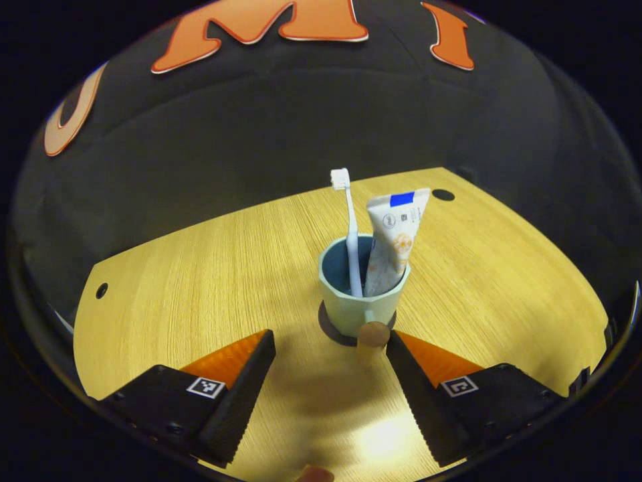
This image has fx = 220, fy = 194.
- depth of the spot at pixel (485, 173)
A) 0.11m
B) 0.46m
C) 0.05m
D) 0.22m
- B
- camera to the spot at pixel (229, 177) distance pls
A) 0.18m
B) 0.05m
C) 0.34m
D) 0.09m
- C
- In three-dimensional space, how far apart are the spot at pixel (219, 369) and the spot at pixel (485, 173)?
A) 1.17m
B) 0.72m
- B
